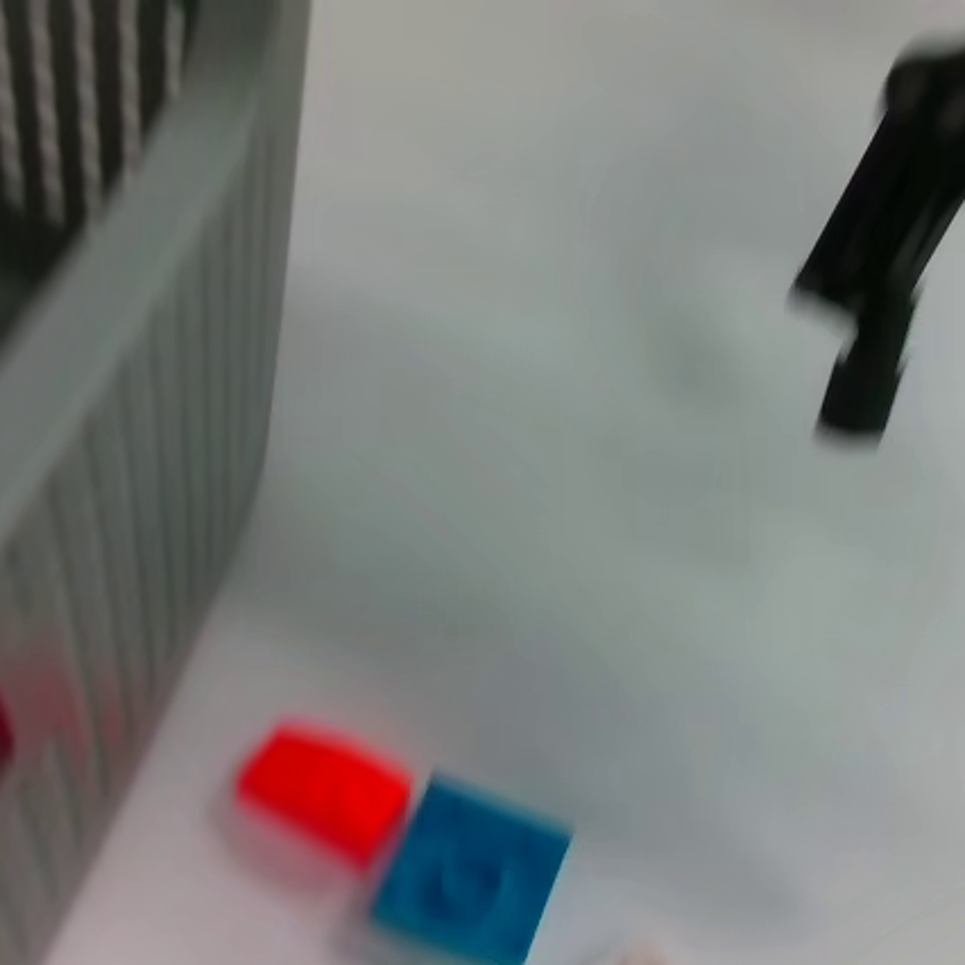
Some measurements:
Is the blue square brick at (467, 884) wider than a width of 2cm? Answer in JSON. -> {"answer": true}
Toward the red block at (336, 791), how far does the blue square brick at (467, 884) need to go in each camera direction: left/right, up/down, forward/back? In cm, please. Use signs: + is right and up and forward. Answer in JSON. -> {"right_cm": -2.6, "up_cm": 1.9, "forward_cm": -0.2}
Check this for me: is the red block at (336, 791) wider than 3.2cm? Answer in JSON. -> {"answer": false}
